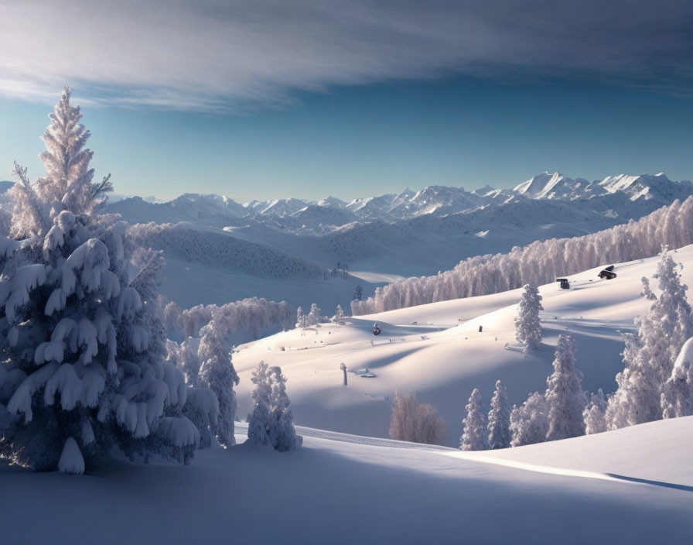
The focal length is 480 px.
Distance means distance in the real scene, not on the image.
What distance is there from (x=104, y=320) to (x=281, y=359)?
196ft

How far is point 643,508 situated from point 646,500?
1.15 ft

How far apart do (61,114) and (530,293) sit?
53942 mm

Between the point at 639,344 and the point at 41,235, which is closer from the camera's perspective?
the point at 41,235

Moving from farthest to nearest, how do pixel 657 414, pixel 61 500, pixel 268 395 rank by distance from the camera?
pixel 657 414
pixel 268 395
pixel 61 500

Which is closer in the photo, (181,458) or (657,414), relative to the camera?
(181,458)

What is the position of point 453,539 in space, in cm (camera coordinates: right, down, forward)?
(170, 425, 769)

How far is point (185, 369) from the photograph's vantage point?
24828 millimetres

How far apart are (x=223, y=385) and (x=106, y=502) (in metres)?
16.2

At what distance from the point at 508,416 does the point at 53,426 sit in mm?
35088

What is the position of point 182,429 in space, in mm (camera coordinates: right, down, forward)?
(-3100, 2968, 9164)

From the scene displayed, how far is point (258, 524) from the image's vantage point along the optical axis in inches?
328

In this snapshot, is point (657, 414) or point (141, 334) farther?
point (657, 414)

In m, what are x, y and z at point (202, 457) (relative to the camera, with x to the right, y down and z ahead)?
(-3.29, 4.23, 11.03)

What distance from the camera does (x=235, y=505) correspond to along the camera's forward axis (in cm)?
888

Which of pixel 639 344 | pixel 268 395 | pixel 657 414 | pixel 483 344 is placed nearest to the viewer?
pixel 268 395

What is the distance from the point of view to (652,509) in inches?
320

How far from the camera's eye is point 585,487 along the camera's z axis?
9.36 metres

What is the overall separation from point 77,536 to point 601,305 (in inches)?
3218

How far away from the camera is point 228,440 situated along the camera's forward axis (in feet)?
46.3

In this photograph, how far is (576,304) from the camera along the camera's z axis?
77812 mm

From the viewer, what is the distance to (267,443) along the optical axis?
40.6 ft

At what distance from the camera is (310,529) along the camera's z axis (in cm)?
815
